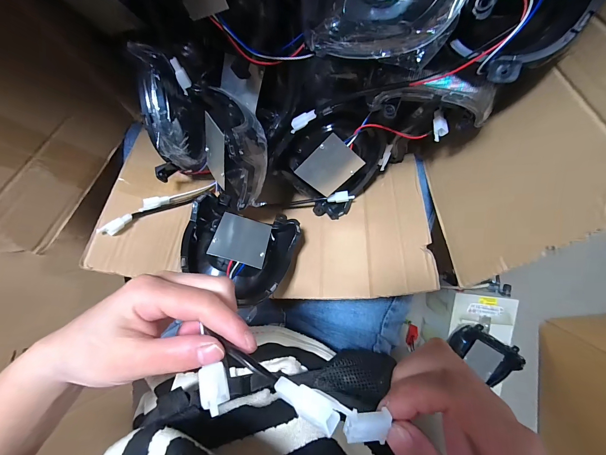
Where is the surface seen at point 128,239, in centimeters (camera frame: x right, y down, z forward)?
(-20.7, 1.5, 33.3)

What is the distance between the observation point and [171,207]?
0.372 m

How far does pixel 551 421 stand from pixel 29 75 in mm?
1266

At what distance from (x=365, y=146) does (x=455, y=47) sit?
0.146 metres

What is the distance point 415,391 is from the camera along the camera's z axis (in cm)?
13.2

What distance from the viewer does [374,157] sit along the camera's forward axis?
375 mm

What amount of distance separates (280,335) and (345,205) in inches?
7.76

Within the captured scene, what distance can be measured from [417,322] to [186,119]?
77.8cm

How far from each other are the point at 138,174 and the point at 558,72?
18.46 inches

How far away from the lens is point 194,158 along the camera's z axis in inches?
14.45

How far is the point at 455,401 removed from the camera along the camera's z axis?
125mm

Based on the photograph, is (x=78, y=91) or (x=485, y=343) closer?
(x=78, y=91)

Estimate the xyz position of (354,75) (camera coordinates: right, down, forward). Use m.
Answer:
(0.062, -0.182, 0.336)

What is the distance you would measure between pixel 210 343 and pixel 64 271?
323 mm

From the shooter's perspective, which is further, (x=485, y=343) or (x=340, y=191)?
(x=485, y=343)

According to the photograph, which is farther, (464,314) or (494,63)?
(464,314)

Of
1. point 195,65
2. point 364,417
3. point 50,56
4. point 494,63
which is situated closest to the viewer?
point 364,417

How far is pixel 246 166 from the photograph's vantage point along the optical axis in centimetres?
28.7

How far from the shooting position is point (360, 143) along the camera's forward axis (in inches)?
14.67

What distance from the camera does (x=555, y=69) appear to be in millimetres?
255

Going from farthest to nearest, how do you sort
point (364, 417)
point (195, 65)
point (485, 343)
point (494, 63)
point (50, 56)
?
point (485, 343) → point (195, 65) → point (50, 56) → point (494, 63) → point (364, 417)

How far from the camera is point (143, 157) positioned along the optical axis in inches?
15.03

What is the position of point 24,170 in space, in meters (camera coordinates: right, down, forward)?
(-0.285, -0.059, 0.288)
